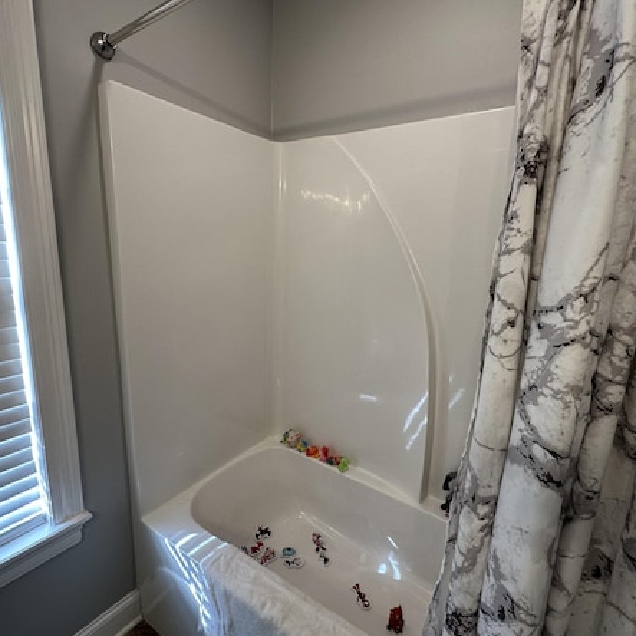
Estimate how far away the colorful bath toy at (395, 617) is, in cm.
132.9
